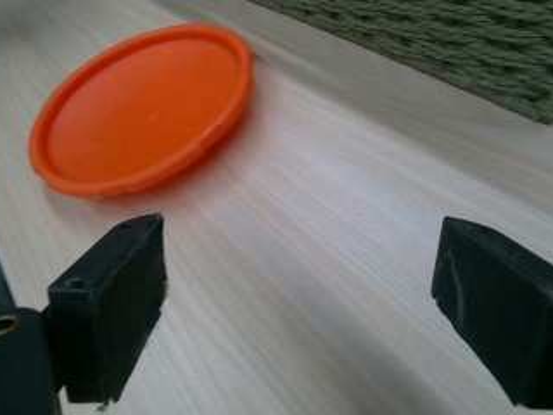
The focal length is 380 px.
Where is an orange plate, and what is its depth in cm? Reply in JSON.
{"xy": [133, 116], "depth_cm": 25.0}
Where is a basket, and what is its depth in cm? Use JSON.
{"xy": [526, 52], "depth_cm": 15.7}
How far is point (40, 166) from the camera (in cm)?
22.4
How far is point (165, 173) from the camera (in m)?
0.200
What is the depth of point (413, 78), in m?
0.206
